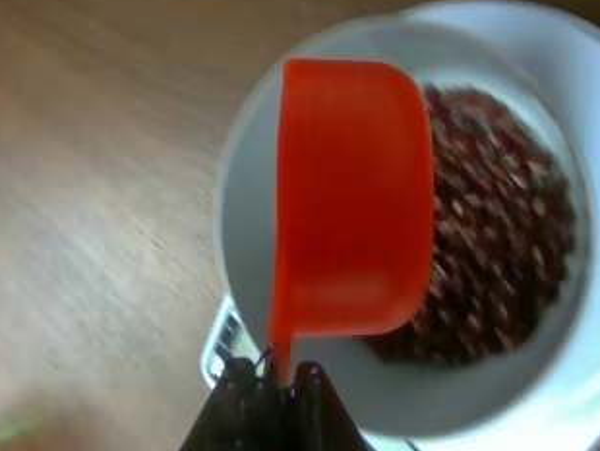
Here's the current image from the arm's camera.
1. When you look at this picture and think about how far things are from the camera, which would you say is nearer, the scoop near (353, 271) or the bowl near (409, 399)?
The scoop.
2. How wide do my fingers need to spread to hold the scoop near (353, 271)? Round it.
3 cm.
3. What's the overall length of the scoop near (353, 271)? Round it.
6 cm.
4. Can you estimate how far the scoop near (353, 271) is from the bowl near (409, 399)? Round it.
9 cm.
